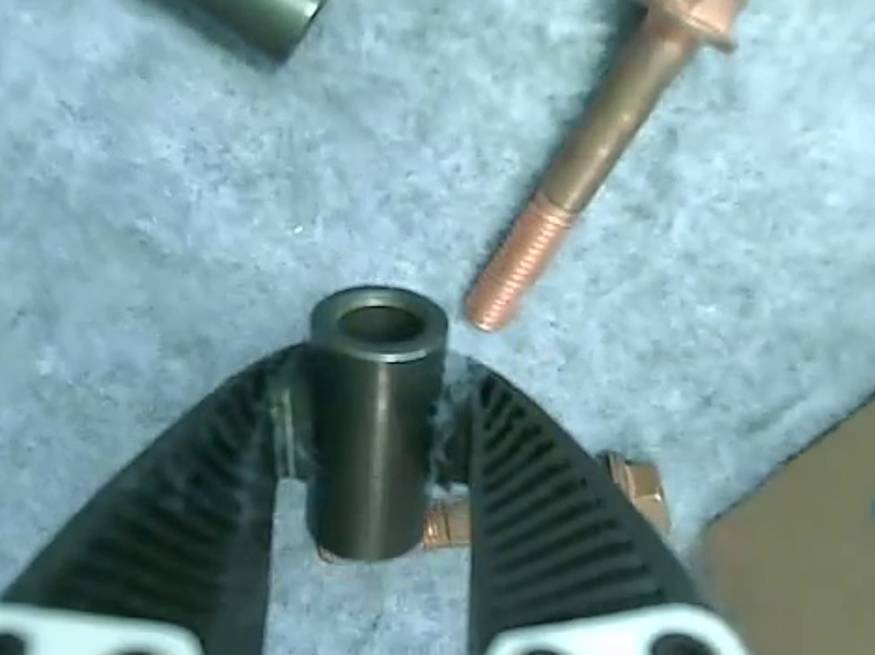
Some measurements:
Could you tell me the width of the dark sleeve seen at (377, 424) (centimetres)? 1.8
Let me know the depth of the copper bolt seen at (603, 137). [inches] 5.8
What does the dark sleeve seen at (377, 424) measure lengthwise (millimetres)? 38
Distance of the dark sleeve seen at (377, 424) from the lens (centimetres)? 11.0
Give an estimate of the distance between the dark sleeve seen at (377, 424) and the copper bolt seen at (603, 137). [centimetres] 6.6
